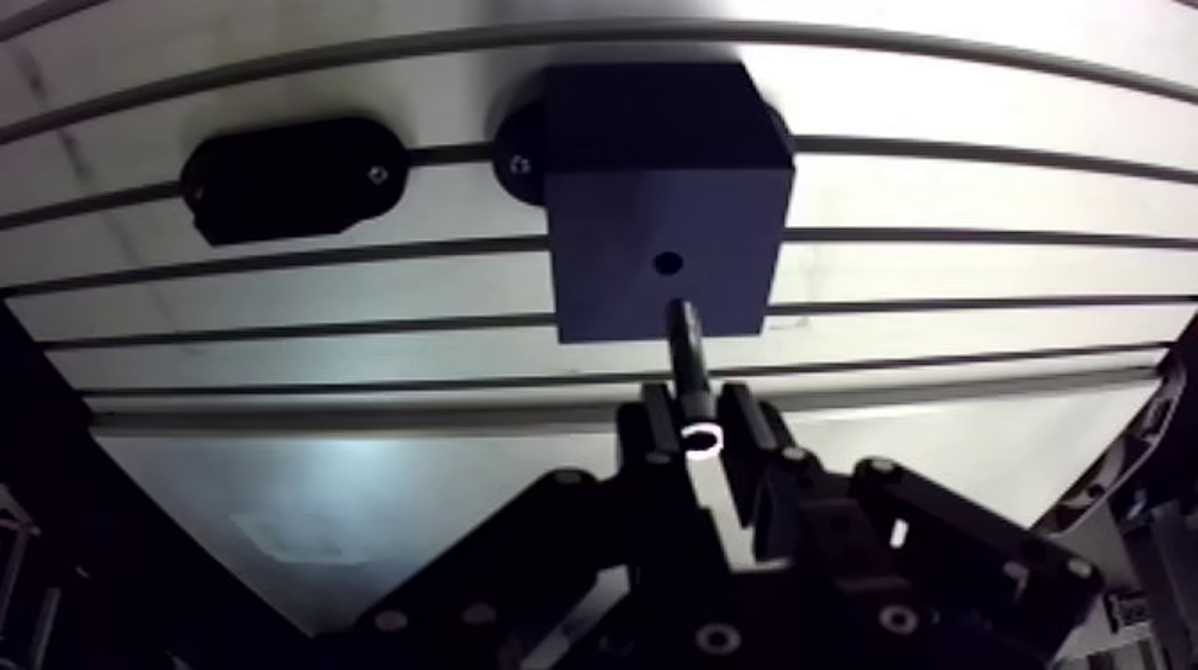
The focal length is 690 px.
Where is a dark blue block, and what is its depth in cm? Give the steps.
Pixel: (667, 143)
Edges: (546, 203), (788, 200)
Size in pixels = √((788 - 546)² + (203 - 200)²) = 242 px
Actual size ≈ 7.3 cm
Depth = focal length × actual size / size in pixels = 690 × 7.3 / 242 = 20.8 cm
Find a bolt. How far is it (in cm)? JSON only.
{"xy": [389, 619], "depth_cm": 9.2}
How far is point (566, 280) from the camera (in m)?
0.22
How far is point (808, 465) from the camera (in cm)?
13.3
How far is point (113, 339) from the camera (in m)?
0.35
